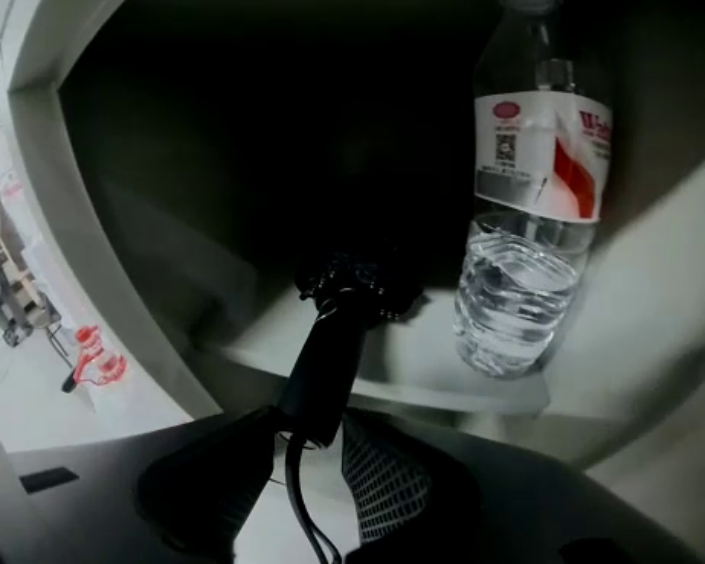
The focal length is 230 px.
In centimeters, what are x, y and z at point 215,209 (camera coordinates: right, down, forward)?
(-13.2, -7.3, 19.7)

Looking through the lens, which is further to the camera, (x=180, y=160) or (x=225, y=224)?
(x=225, y=224)

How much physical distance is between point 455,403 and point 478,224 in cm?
12.0

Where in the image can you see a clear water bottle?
(528,192)

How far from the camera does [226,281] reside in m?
0.222

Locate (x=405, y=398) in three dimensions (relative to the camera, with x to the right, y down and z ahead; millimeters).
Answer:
(40, 83, 155)

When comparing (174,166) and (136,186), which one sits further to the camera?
(174,166)

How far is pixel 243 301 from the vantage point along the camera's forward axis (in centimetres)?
22.0

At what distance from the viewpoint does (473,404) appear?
147 millimetres

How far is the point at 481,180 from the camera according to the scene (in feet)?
0.350

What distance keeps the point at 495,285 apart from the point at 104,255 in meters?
0.214

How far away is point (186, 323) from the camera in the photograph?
18.0 cm

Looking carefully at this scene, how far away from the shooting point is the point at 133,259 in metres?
0.126

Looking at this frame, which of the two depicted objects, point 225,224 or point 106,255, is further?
point 225,224

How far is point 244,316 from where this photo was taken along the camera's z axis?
0.204 meters

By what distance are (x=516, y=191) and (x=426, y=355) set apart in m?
0.128

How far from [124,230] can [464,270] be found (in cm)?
23.7

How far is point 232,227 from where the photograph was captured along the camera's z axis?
220 millimetres
